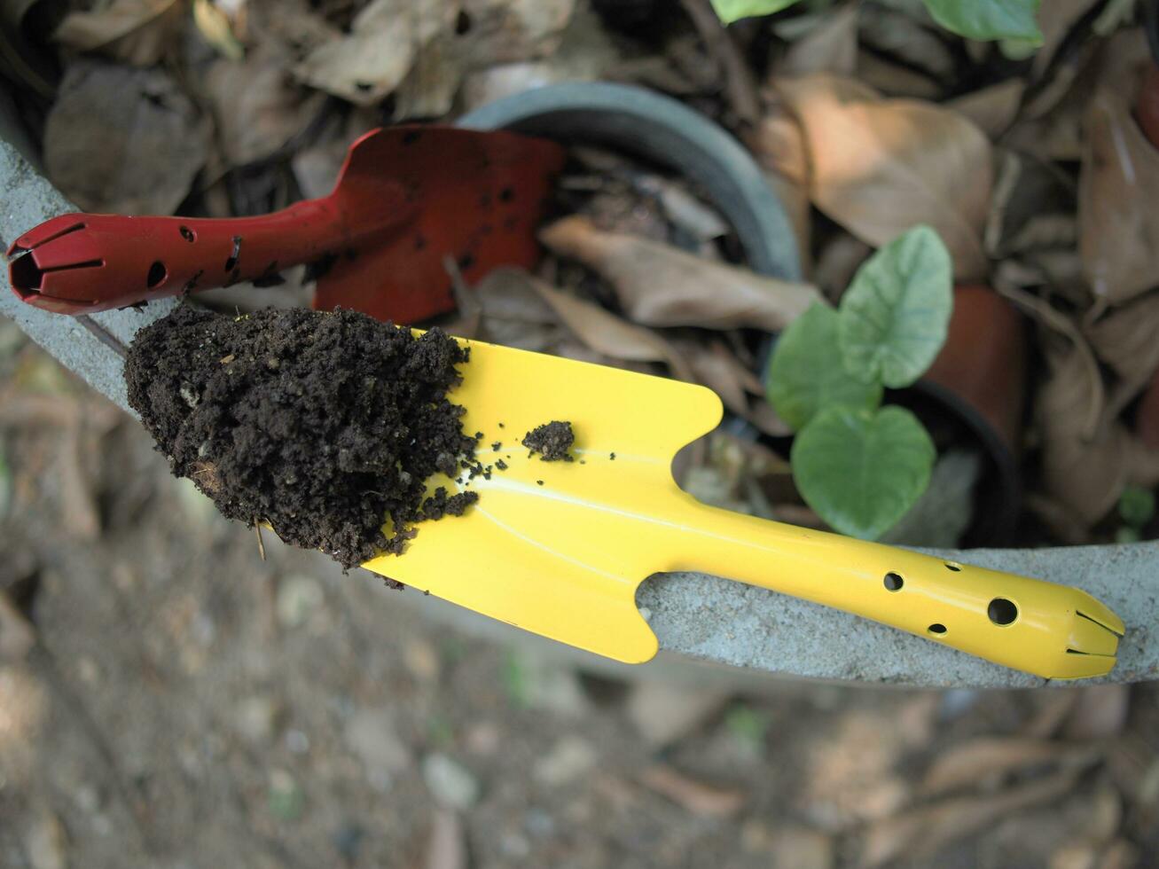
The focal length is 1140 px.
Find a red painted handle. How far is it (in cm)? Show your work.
Location: (165, 253)
Edges: (8, 270), (380, 229)
Apparent size = √((380 − 8)² + (270 − 229)²) = 374 px
Actual size ≈ 8.9 cm
Distance = focal length × actual size ÷ apparent size = 1140 × 8.9 ÷ 374 = 27.1 cm
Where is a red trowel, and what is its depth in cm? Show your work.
Location: (332, 231)
Edges: (13, 283), (546, 195)
Apparent size = √((546 − 13)² + (283 − 195)²) = 540 px
Actual size ≈ 16.2 cm
Distance = focal length × actual size ÷ apparent size = 1140 × 16.2 ÷ 540 = 34.2 cm
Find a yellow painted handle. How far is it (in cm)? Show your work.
Location: (908, 591)
Edges: (675, 536), (1116, 646)
Apparent size = √((1116 − 675)² + (646 − 536)²) = 455 px
Actual size ≈ 10.6 cm
Distance = focal length × actual size ÷ apparent size = 1140 × 10.6 ÷ 455 = 26.6 cm
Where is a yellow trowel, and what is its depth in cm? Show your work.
Location: (653, 528)
Edges: (434, 481), (1117, 643)
Apparent size = √((1117 − 434)² + (643 − 481)²) = 702 px
Actual size ≈ 17.3 cm
Distance = focal length × actual size ÷ apparent size = 1140 × 17.3 ÷ 702 = 28.1 cm
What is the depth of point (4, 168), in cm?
29.3
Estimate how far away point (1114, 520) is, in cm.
41.1
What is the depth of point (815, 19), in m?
0.414
